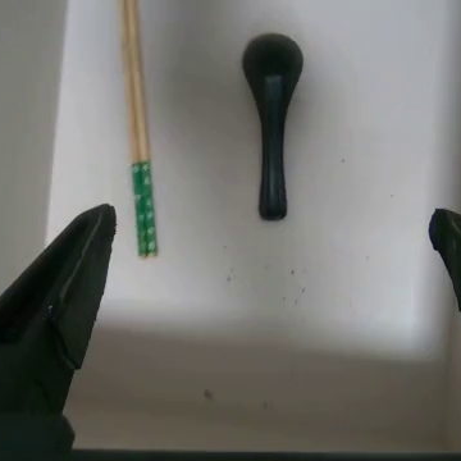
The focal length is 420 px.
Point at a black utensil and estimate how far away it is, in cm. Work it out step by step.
Location: (274, 58)
Edges: (272, 33), (272, 219)
Span in pixels = 219 − 33 = 186 px
Physical span ≈ 14.3 cm
Distance = focal length × physical span ÷ span in pixels = 420 × 14.3 ÷ 186 = 32.3 cm
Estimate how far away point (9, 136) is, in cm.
27.8
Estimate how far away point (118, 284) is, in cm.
33.4
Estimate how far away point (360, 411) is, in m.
0.323
